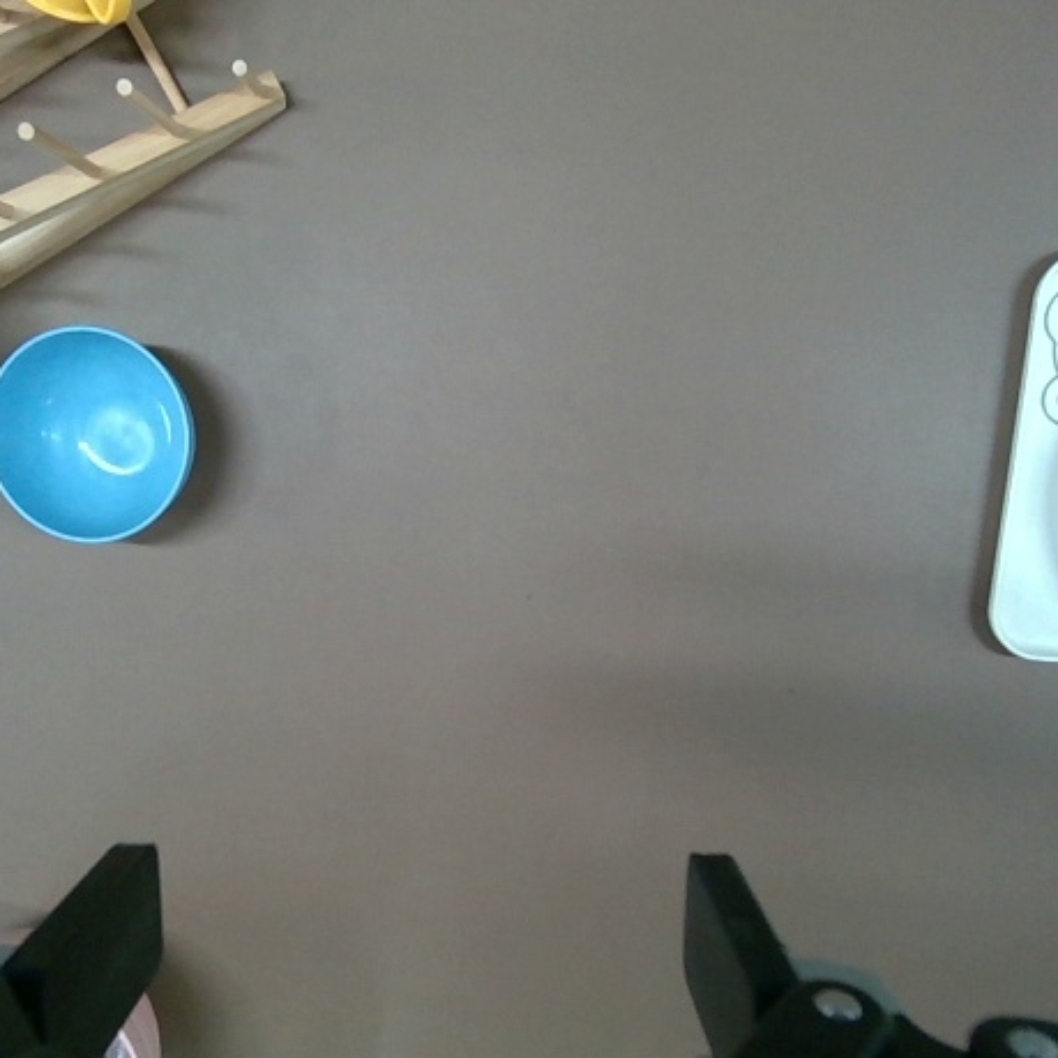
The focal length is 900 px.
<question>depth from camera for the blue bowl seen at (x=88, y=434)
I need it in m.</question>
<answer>Roughly 0.598 m.</answer>
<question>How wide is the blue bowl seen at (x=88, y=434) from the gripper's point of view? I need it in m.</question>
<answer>roughly 0.133 m</answer>
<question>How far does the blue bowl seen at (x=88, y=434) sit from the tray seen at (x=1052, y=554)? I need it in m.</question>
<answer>Just about 0.648 m.</answer>
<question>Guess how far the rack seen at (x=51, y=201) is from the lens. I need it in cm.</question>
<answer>54.2 cm.</answer>
